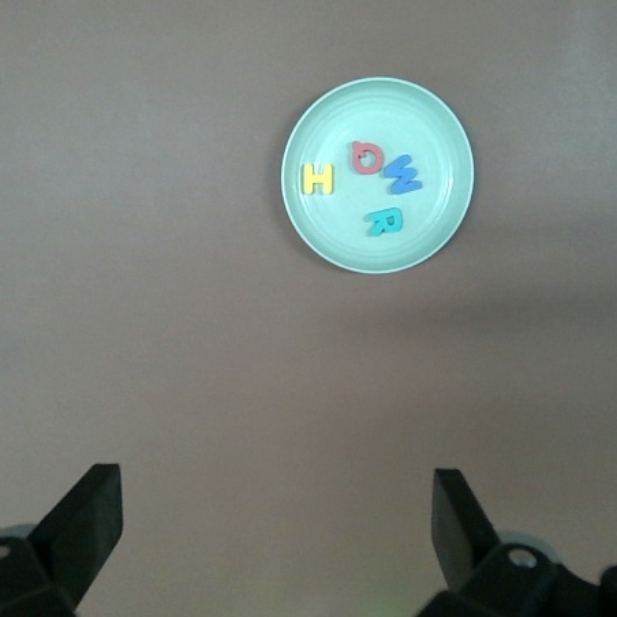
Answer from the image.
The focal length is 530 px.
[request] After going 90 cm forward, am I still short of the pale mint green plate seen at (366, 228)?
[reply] No
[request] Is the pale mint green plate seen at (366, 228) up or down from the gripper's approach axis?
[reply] Up
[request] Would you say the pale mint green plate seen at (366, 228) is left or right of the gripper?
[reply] Right
